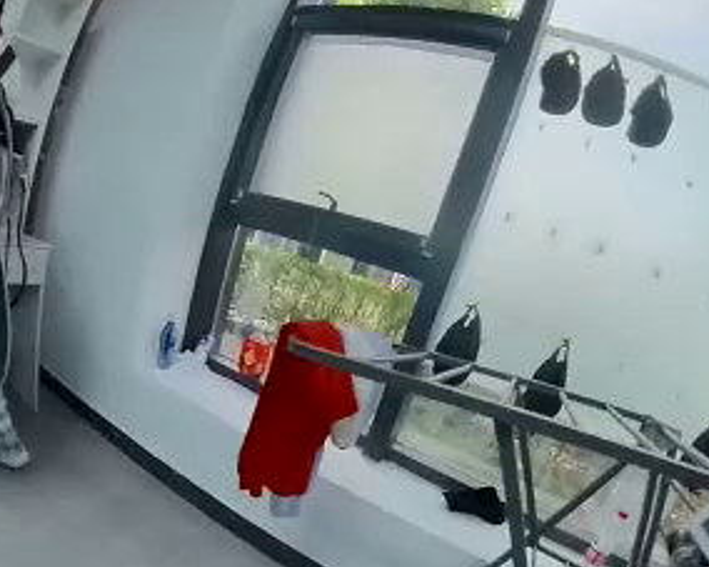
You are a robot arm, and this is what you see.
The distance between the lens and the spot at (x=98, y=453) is 1.270 m.
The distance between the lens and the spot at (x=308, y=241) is 1.406 m.
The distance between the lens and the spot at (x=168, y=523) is 1.030 m.
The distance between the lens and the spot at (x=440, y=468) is 1.145 m.
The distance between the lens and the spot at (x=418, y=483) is 1.097 m.
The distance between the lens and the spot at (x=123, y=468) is 1.239 m.
